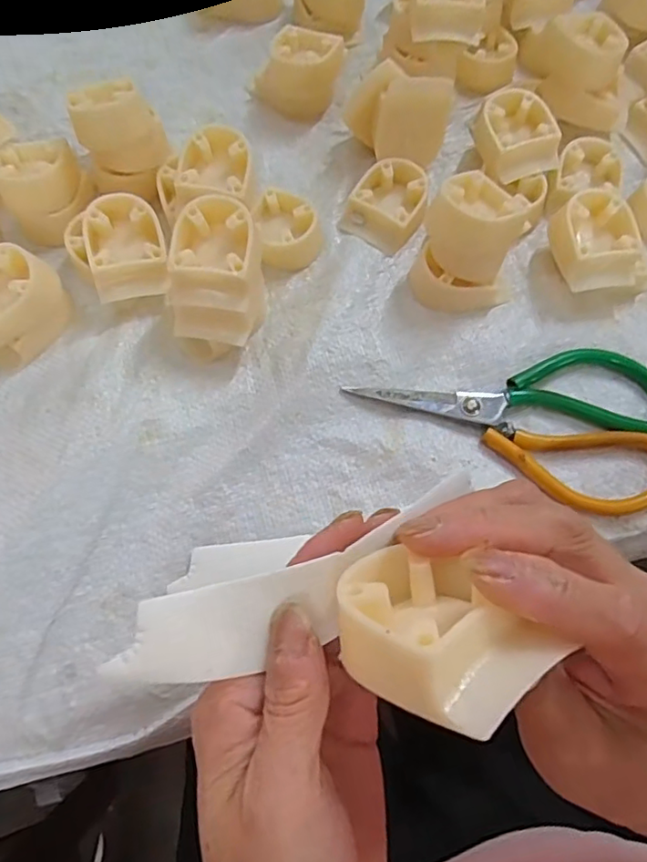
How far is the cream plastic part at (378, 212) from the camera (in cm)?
39.1
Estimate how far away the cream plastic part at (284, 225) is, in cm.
38.1
